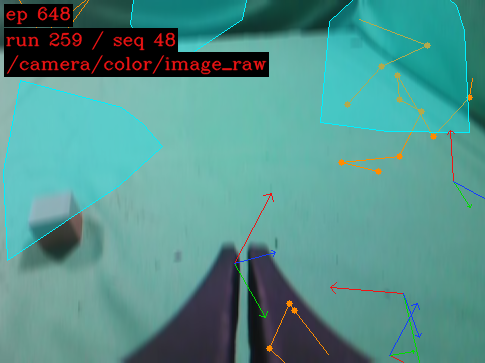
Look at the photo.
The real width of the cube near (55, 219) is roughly 1.6 in.
